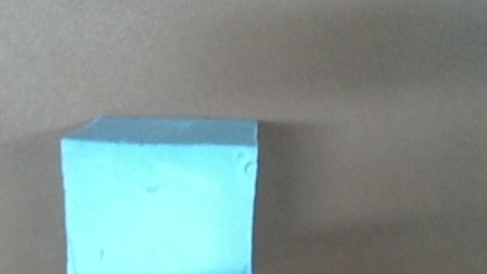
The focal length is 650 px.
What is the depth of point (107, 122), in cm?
22.6
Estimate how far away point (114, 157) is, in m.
0.179
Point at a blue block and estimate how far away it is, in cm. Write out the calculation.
Location: (161, 189)
Edges: (66, 224), (251, 228)
Size in pixels = √((251 - 66)² + (228 - 224)²) = 185 px
Actual size ≈ 5.2 cm
Distance = focal length · actual size / size in pixels = 650 · 5.2 / 185 = 18.3 cm
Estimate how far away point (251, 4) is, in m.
0.232
